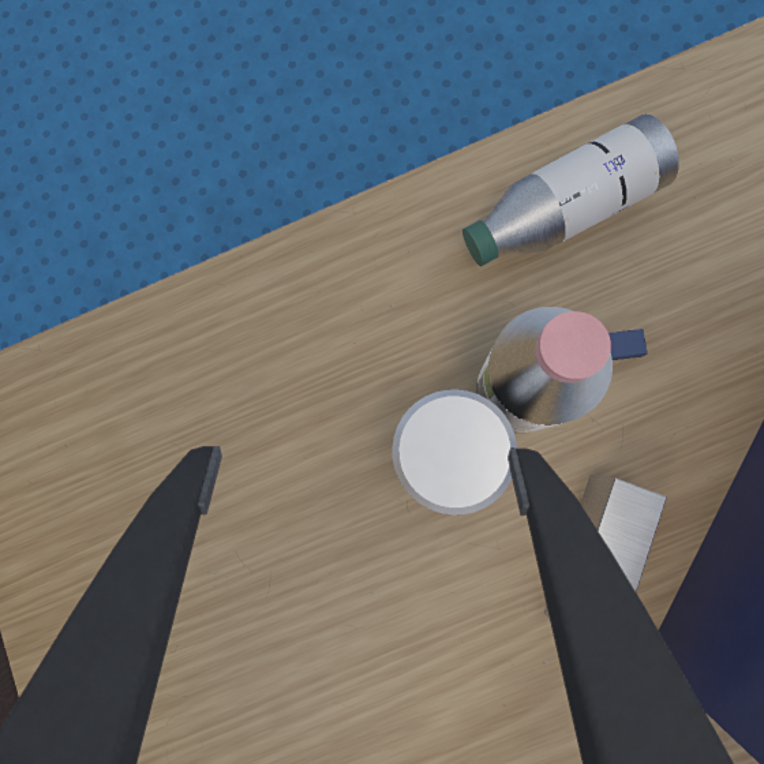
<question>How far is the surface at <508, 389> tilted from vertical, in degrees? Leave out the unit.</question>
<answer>27</answer>
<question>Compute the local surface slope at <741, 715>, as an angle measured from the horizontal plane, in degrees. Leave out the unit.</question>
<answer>90</answer>
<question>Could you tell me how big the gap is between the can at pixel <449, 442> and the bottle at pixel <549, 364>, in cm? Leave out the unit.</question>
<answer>0.4</answer>
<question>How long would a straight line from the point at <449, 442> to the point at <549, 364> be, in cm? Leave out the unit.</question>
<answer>7.4</answer>
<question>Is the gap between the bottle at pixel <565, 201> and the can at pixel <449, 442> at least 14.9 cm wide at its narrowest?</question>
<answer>no</answer>
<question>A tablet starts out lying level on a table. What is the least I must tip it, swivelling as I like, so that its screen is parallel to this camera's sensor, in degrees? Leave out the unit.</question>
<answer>9</answer>
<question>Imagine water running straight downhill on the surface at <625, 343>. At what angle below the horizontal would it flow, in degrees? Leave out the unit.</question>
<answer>0</answer>
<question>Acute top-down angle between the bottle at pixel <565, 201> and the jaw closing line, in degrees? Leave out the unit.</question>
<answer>28</answer>
